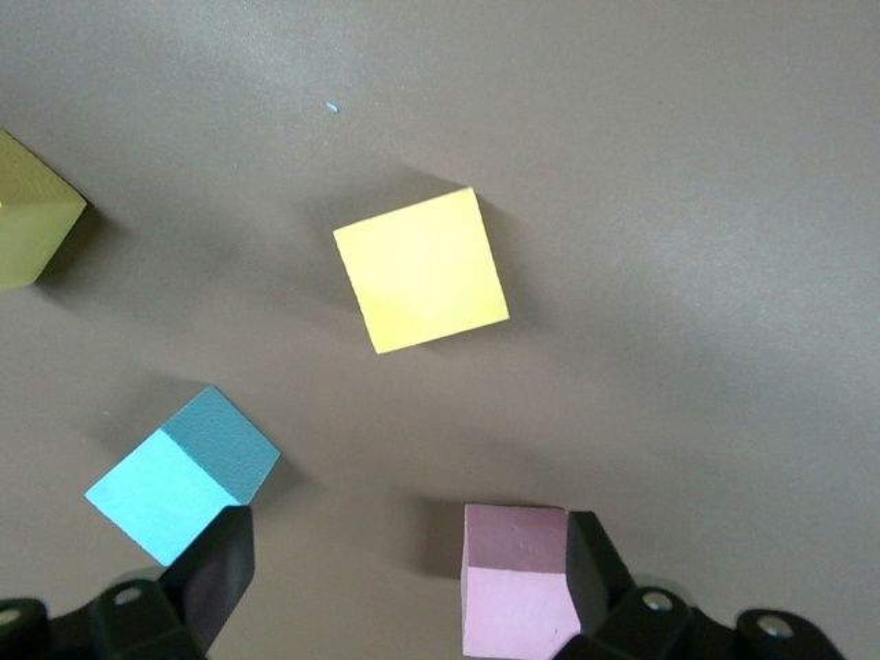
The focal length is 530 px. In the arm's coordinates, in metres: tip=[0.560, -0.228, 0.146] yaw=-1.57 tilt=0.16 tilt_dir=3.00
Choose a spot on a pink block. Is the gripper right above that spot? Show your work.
Pink block: pixel (517, 578)
Spot straight below the gripper: (432, 378)
Offset right in the image: about 0.045 m
Offset up in the image: about -0.093 m
Image right, in the arm's axes = (cos(yaw), sin(yaw)) = (cos(-1.57), sin(-1.57)) = (0.001, -1.000)
Image up, in the arm's axes = (-sin(yaw), cos(yaw)) = (1.000, 0.001)
Move = offset right * image right + offset up * image up = 0.045 * (0.001, -1.000) + (-0.093) * (1.000, 0.001) = (-0.093, -0.045) m
Target = tip + move = (0.560, -0.228) + (-0.093, -0.045) = (0.467, -0.273) m
Length of the move = sqrt((-0.093)^2 + (-0.045)^2) = 0.103 m
Lined up (within 0.02 m)? 0.103 >= 0.02, so no
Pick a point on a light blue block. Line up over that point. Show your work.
Light blue block: pixel (182, 473)
Spot straight below the gripper: (432, 378)
Offset right in the image: about -0.125 m
Offset up in the image: about -0.030 m
Image right, in the arm's axes = (cos(yaw), sin(yaw)) = (cos(-1.57), sin(-1.57)) = (0.001, -1.000)
Image up, in the arm's axes = (-sin(yaw), cos(yaw)) = (1.000, 0.001)
Move = offset right * image right + offset up * image up = -0.125 * (0.001, -1.000) + (-0.030) * (1.000, 0.001) = (-0.030, 0.125) m
Target = tip + move = (0.560, -0.228) + (-0.030, 0.125) = (0.530, -0.103) m
Length of the move = sqrt((-0.030)^2 + 0.125^2) = 0.129 m
Lined up before the move (within 0.02 m)? 0.129 >= 0.02, so no
